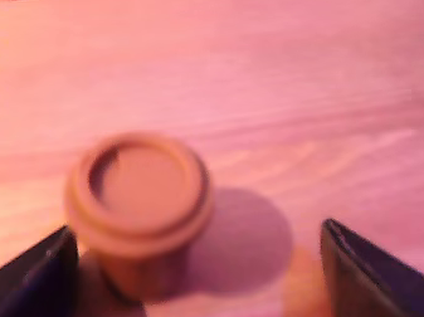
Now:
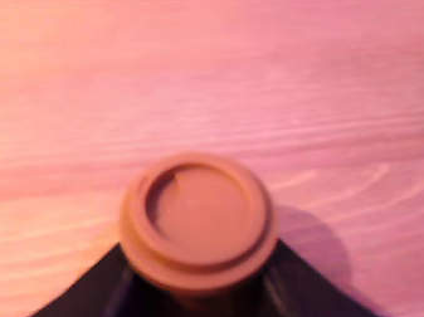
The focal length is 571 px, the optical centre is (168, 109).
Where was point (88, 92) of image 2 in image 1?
[33, 89]
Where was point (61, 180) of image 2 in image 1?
[2, 170]
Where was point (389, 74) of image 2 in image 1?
[321, 62]
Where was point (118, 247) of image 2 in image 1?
on the gripper
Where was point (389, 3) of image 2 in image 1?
out of view
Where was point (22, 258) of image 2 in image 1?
out of view
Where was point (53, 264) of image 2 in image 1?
out of view
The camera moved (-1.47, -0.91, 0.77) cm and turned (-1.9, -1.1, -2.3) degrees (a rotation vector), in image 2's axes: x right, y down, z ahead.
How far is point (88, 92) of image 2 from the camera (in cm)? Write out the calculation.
Match in image 1: (33, 89)
Lens distortion: small
Without the rotation = (33, 89) rotated by (1.9, 1.1, 2.3) degrees = (46, 65)
Disparity in x = 46 - 88 = -42 px
Pixels from centre = 46 - 168 = -122 px
Depth = (focal length × move right - pixels from centre × move ahead) / disparity = (571 × (-1.47) - (-122) × 0.77) / (-42) = (-839.37 - (-93.94)) / (-42) = -745.43 / (-42) = 17.7 cm
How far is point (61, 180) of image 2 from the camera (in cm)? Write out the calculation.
Match in image 1: (2, 170)
Lens distortion: small
Without the rotation = (2, 170) rotated by (1.9, 1.1, 2.3) degrees = (12, 144)
Disparity in x = 12 - 61 = -49 px
Pixels from centre = 12 - 168 = -156 px
Depth = (focal length × move right - pixels from centre × move ahead) / disparity = (571 × (-1.47) - (-156) × 0.77) / (-49) = (-839.37 - (-120.12)) / (-49) = -719.25 / (-49) = 14.7 cm
